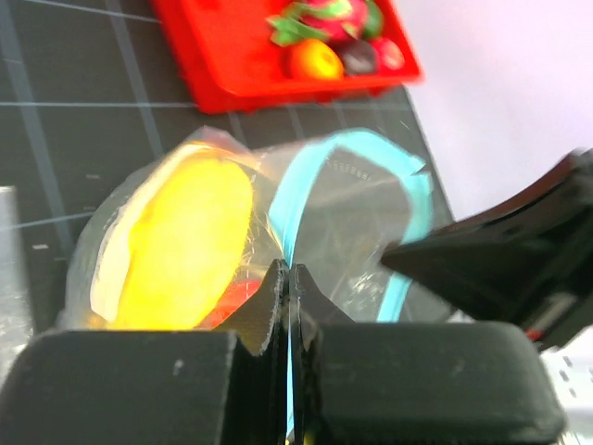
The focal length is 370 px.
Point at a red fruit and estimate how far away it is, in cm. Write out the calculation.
Position in the image: (392, 60)
Endpoints: (384, 38), (393, 71)
Size in pixels = √((393 - 384)² + (71 - 38)²) = 34 px
Real size ≈ 5.6 cm
Depth = focal length × real size / size in pixels = 370 × 5.6 / 34 = 60.9 cm
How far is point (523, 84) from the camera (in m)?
0.66
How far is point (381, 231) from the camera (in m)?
0.23
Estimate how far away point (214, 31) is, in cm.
47.1
